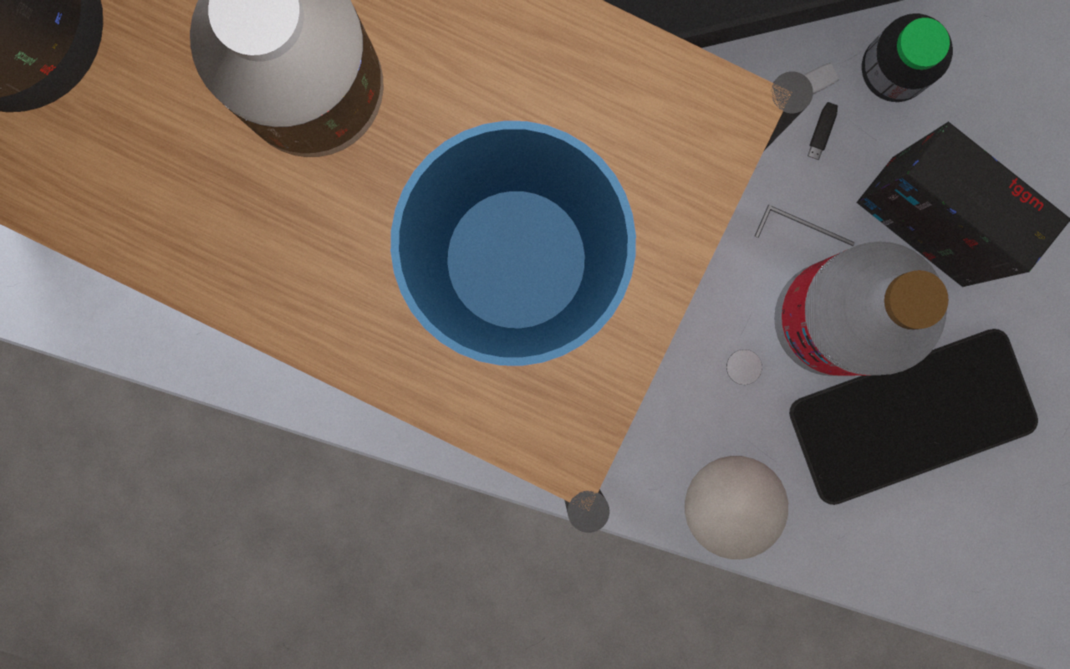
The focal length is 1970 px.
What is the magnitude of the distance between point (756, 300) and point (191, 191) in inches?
22.61

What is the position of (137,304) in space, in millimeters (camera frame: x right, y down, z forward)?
(-264, -20, 1310)

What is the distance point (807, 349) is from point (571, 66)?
428mm

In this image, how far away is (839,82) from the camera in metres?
1.313

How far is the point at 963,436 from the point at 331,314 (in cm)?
61.3

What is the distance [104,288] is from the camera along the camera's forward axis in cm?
131.0

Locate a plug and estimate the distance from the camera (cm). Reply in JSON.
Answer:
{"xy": [822, 130], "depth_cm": 130.5}

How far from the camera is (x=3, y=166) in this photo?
814 mm

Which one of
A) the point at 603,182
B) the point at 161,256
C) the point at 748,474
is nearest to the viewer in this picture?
the point at 603,182

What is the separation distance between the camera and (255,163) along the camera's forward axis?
81.4 centimetres

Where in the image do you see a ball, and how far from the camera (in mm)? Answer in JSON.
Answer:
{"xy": [736, 507], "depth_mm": 1239}

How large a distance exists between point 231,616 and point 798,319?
101.2cm

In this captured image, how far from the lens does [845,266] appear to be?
3.638 ft

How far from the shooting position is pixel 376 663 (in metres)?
2.030

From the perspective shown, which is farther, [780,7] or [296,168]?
[780,7]

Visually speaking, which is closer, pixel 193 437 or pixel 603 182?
pixel 603 182

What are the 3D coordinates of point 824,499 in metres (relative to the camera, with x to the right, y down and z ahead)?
(0.191, 0.109, 1.298)

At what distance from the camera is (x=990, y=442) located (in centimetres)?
129.8

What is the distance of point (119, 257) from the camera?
813 mm
